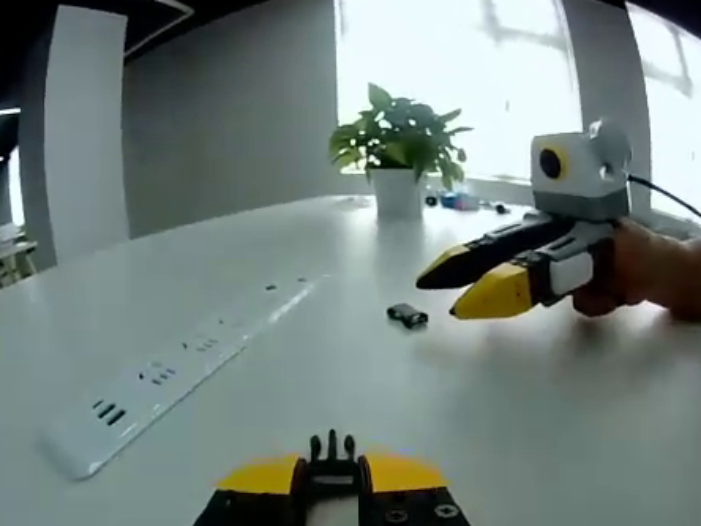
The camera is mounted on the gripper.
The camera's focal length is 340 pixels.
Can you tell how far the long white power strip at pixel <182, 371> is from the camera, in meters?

0.170 meters from the camera.

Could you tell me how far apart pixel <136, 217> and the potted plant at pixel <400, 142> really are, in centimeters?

I'd say 286.5 centimeters.

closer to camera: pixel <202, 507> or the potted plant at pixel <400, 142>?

Going with pixel <202, 507>.

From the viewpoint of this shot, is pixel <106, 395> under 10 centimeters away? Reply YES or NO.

NO

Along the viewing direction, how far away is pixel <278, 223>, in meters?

About 0.745 meters.

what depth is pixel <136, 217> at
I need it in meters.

2.681 meters.

